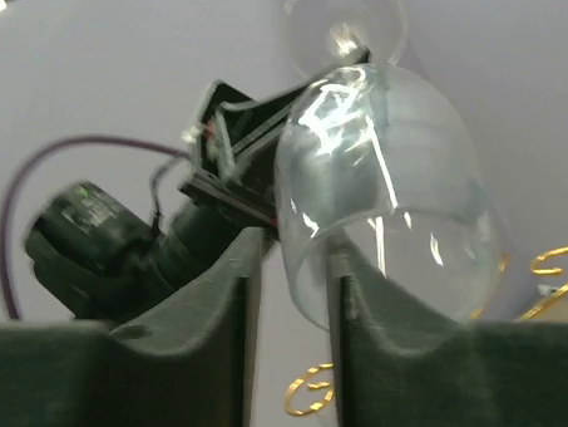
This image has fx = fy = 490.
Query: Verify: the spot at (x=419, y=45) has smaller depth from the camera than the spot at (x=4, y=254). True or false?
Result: false
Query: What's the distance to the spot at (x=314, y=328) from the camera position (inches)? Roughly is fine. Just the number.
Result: 33
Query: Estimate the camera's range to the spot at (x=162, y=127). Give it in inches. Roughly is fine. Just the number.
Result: 32
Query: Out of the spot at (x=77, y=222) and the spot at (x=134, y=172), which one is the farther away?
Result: spot at (x=134, y=172)
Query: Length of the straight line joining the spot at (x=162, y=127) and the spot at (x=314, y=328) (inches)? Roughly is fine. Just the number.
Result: 16
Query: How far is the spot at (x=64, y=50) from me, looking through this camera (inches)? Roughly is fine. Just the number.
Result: 31
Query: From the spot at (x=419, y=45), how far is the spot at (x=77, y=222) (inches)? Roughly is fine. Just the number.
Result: 31
